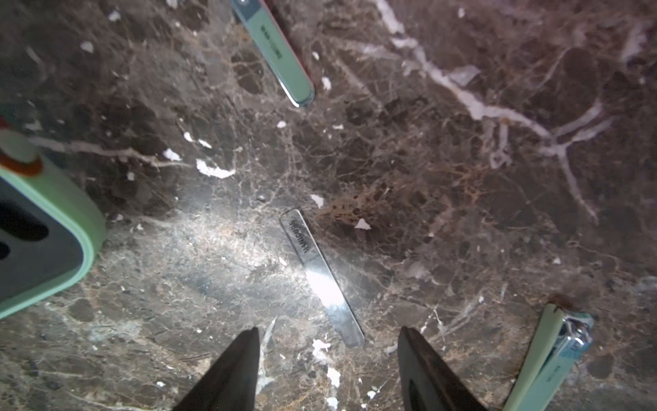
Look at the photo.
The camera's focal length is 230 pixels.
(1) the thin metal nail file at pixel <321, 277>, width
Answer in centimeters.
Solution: 1.6 cm.
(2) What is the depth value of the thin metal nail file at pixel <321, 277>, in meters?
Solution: 0.137 m.
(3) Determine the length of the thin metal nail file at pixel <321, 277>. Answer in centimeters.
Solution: 9.1 cm.
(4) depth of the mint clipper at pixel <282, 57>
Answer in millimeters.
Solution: 106 mm.
